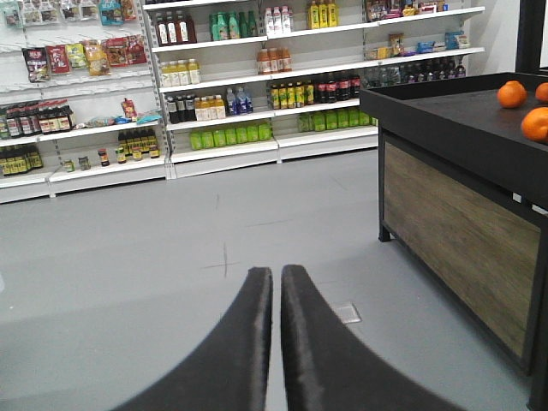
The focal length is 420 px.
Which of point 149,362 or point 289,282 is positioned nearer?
point 289,282

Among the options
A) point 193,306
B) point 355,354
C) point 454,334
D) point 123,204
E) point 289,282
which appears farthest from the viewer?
point 123,204

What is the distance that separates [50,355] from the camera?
63.30 inches

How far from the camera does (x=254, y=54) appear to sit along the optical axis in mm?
3686

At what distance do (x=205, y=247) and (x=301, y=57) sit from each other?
2172 mm

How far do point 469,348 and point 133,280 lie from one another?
147.5cm

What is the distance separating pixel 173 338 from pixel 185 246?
2.557ft

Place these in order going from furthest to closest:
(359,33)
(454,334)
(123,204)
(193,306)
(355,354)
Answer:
(359,33), (123,204), (193,306), (454,334), (355,354)

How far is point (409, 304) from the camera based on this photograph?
1.65m

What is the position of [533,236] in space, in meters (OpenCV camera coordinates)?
(0.637, 0.108, 1.041)

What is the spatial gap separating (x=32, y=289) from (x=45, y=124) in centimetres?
173.5

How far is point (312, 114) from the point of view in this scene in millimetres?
3783

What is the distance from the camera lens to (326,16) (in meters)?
3.47

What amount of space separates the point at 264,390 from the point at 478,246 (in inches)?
54.35

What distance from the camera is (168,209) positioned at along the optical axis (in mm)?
2905

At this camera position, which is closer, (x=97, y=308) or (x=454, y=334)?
(x=454, y=334)

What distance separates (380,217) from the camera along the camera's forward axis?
2.10 m

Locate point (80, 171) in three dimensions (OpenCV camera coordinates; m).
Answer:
(-1.559, -0.168, 3.491)

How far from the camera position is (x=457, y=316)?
5.093 ft

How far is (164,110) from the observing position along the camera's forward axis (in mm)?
3689

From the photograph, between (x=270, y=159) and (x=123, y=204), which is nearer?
(x=123, y=204)

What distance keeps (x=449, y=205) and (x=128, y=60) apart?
2.99 metres

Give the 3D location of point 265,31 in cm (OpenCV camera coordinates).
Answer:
(-5.9, -134.0, 354.0)
